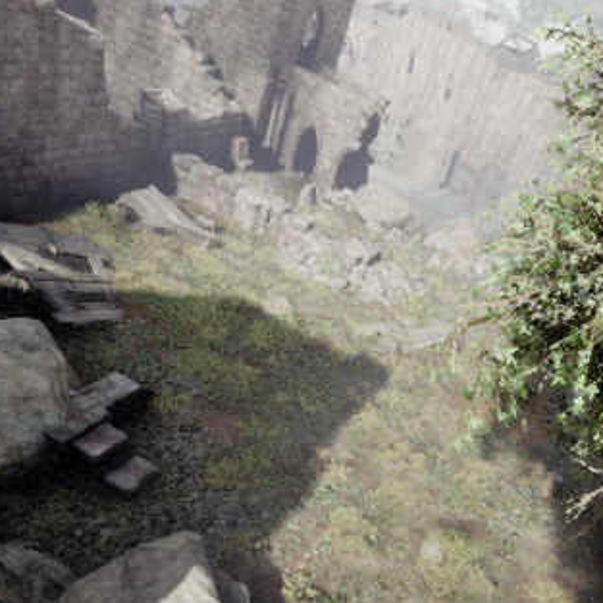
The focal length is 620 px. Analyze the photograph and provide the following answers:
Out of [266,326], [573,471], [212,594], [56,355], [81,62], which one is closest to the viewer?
[212,594]

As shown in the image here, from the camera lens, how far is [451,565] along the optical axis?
11.9m

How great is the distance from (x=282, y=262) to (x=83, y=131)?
322 inches

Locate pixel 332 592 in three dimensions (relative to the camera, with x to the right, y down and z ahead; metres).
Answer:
(0.63, 5.52, 11.35)

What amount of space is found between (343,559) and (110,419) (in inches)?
223

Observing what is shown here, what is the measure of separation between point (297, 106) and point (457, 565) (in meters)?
28.5

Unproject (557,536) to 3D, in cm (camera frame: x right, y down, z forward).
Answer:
(615, 563, 1357)

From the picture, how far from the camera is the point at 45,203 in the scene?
2412 cm

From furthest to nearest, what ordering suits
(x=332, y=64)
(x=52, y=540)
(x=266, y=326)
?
(x=332, y=64)
(x=266, y=326)
(x=52, y=540)

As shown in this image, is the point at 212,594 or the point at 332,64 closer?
the point at 212,594

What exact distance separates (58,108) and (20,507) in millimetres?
14906

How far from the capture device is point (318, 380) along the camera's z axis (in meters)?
17.6

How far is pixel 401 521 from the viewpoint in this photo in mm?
13274

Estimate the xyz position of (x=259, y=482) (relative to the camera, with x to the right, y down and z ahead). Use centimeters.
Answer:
(-82, 391, 1331)

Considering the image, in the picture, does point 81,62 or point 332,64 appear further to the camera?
point 332,64

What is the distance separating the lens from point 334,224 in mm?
29094

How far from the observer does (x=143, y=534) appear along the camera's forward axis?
1197 cm

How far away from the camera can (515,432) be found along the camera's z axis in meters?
17.1

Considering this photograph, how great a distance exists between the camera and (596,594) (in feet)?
39.8

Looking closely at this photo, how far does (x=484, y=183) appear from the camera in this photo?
52.9m

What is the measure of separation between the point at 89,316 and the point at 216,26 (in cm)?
2397

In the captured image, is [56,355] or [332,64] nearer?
[56,355]

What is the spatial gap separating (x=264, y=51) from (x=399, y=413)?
79.8 ft
